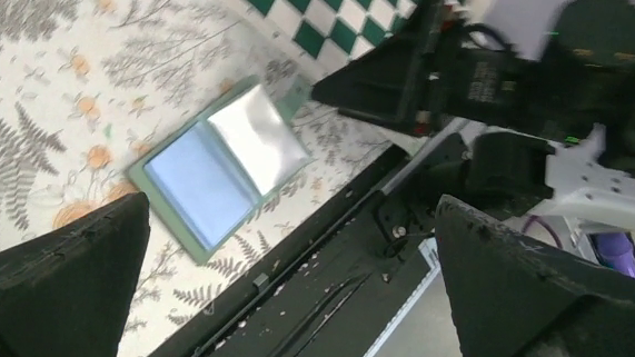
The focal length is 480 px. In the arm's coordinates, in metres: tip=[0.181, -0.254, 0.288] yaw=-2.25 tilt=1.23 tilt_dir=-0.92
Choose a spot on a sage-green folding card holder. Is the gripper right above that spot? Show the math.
Sage-green folding card holder: pixel (221, 165)
Going straight down, the gripper lands at: (86, 249)
Error right in the image ≈ 0.104 m
Error up in the image ≈ 0.079 m
Image right, in the arm's axes = (cos(yaw), sin(yaw)) = (cos(-2.25), sin(-2.25)) = (-0.628, -0.778)
Image up, in the arm's axes = (-sin(yaw), cos(yaw)) = (0.778, -0.628)
Move = error right × image right + error up × image up = 0.104 × (-0.628, -0.778) + 0.079 × (0.778, -0.628) = (-0.004, -0.131) m
Goal = tip + move = (0.181, -0.254) + (-0.004, -0.131) = (0.177, -0.385) m
Distance to move = √((-0.004)² + (-0.131)²) = 0.131 m
Lined up (within 0.02 m)? 0.131 ≥ 0.02, so no
